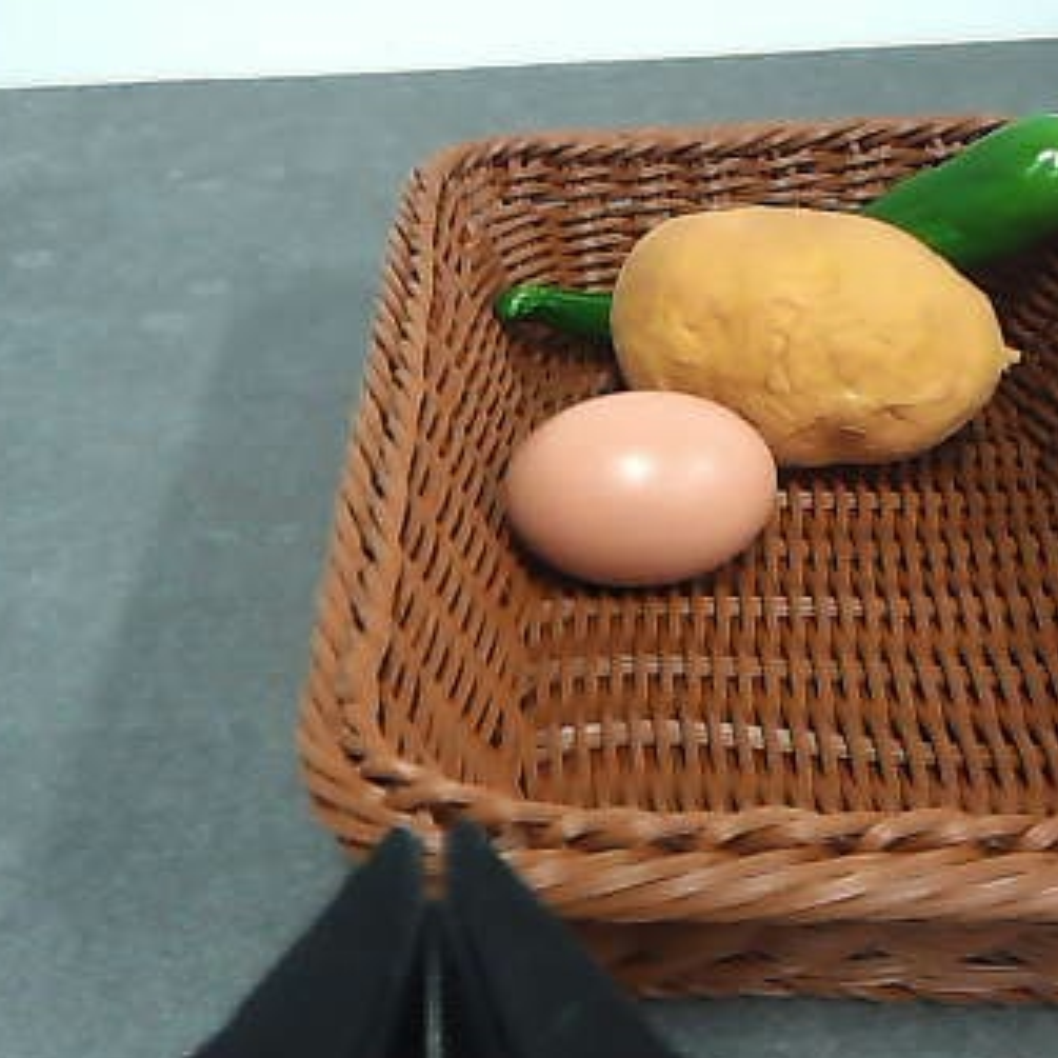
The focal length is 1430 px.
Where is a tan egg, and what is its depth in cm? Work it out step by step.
Position in the image: (636, 487)
Edge pixels: (503, 489), (778, 489)
Span in the image = 778 − 503 = 275 px
Physical span ≈ 6.0 cm
Distance from the camera = focal length × physical span / span in the image = 1430 × 6.0 / 275 = 31.2 cm
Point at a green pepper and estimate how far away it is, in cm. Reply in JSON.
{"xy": [993, 191], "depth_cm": 37.0}
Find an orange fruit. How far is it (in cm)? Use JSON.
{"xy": [810, 333], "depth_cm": 32.6}
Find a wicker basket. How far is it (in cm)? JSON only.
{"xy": [440, 709], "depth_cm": 25.4}
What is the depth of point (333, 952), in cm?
9.8
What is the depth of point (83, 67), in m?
0.705
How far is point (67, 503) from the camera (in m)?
0.390
